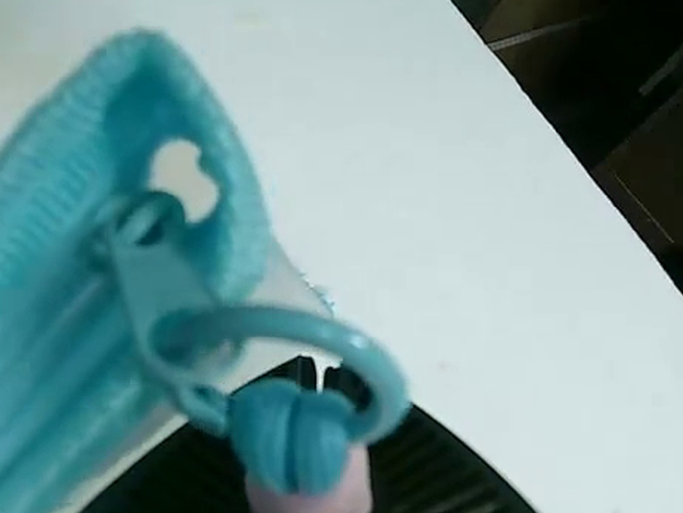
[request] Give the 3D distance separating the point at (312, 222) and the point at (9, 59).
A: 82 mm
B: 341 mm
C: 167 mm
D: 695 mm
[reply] C: 167 mm
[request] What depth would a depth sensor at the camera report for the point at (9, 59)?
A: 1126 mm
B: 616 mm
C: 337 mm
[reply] C: 337 mm
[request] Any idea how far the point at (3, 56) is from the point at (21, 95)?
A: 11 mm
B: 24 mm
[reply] B: 24 mm
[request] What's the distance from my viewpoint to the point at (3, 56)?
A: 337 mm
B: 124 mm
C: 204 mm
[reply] A: 337 mm
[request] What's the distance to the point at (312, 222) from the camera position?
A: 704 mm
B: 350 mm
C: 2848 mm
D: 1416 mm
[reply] B: 350 mm
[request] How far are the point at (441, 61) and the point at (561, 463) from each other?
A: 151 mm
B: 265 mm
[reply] B: 265 mm
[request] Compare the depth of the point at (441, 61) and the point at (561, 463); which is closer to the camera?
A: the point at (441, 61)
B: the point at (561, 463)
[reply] B: the point at (561, 463)
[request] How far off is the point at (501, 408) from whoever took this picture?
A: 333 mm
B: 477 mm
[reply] A: 333 mm
